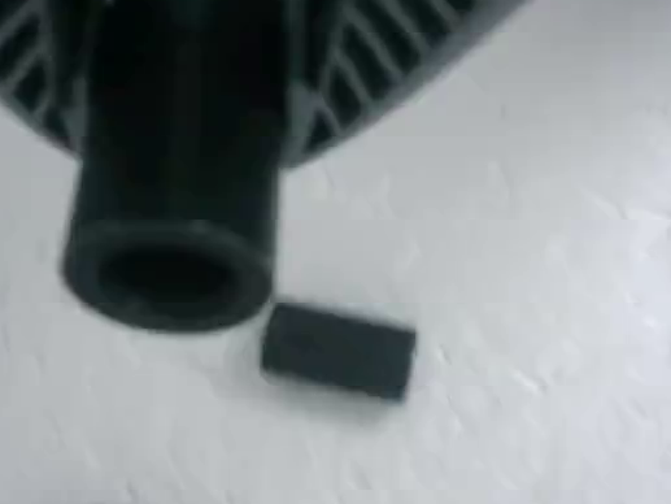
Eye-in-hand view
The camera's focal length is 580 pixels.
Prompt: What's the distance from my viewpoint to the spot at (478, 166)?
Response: That's 27.9 cm.

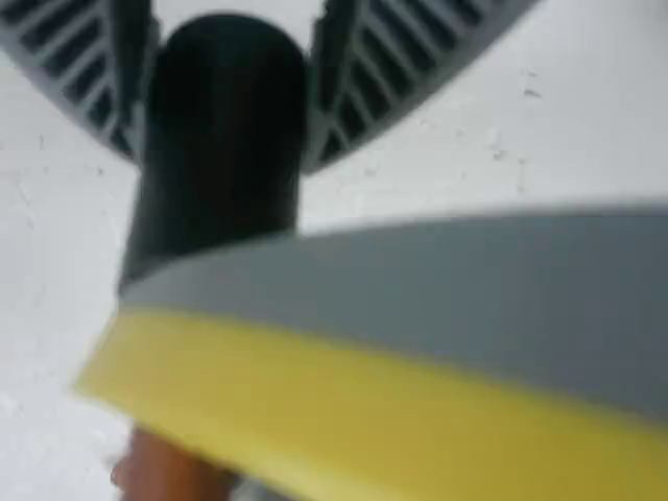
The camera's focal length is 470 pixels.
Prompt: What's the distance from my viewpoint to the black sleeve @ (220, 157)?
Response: That's 8.4 cm.

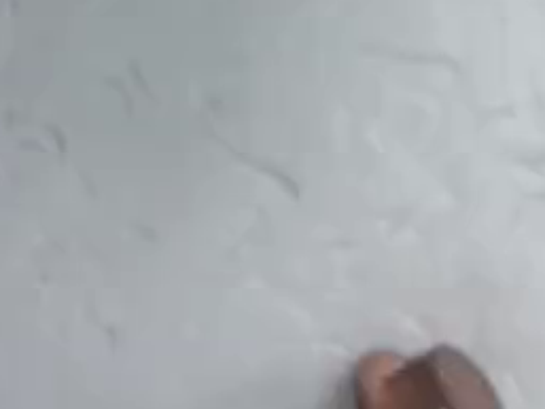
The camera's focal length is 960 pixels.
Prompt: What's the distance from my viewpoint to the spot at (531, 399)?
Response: That's 19.6 cm.

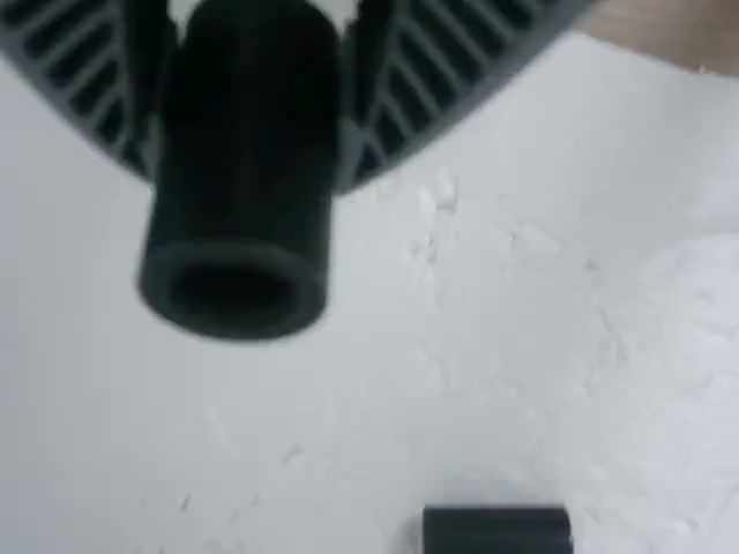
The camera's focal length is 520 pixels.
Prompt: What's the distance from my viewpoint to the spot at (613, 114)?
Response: That's 27.3 cm.

